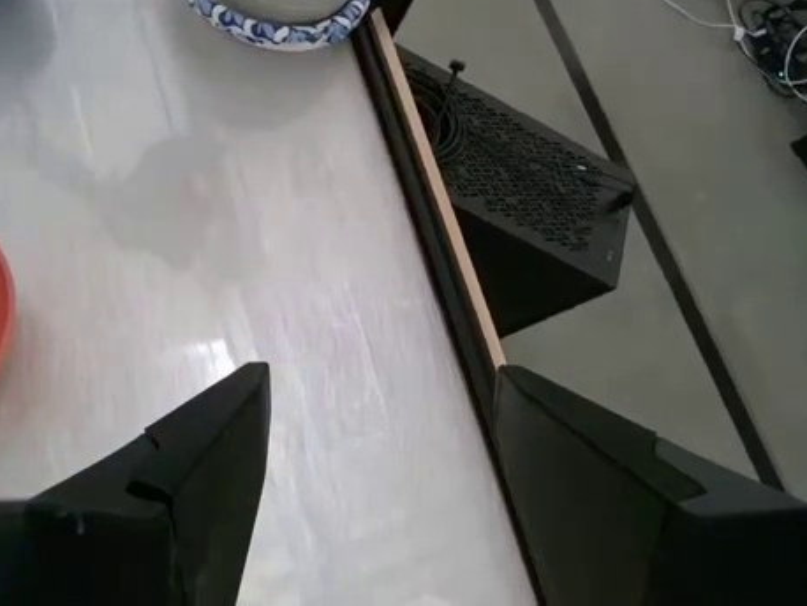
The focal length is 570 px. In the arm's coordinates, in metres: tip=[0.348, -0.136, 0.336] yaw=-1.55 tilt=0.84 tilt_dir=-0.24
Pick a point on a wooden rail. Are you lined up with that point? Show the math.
Wooden rail: at (453, 235)
Going straight down, the gripper lands at: (213, 511)
Offset right in the image ≈ 0.185 m
Offset up in the image ≈ 0.228 m
Image right, in the arm's axes = (cos(yaw), sin(yaw)) = (cos(-1.55), sin(-1.55)) = (0.021, -1.000)
Image up, in the arm's axes = (-sin(yaw), cos(yaw)) = (1.000, 0.021)
Move = offset right · image right + offset up · image up = 0.185 · (0.021, -1.000) + 0.228 · (1.000, 0.021) = (0.232, -0.180) m
Goal = tip + move = (0.348, -0.136) + (0.232, -0.180) = (0.580, -0.316) m
Distance to move = √(0.232² + (-0.180)²) = 0.294 m
Lined up (within 0.02 m)? 0.294 ≥ 0.02, so no
